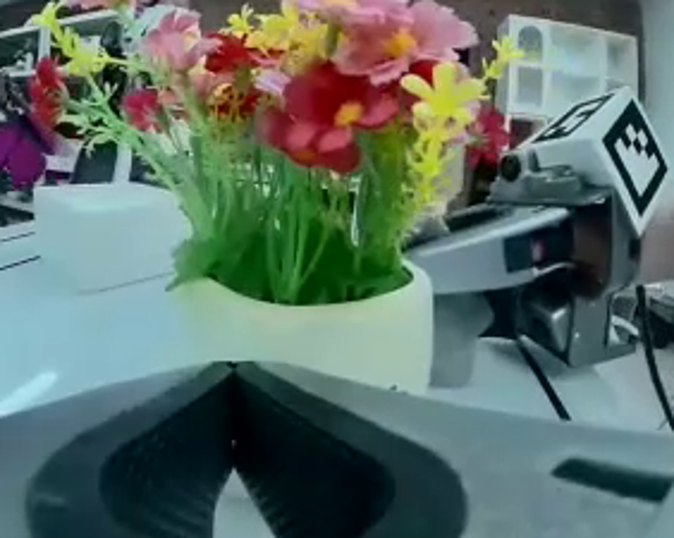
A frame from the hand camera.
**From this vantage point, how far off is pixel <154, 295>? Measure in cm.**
around 28 cm

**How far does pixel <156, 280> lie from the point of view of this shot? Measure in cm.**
around 30 cm

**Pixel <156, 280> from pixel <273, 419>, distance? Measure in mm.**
around 257 mm

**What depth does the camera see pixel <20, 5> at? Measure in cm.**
around 233 cm

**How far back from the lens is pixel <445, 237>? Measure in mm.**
around 214 mm

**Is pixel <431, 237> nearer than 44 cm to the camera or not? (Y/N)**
Y

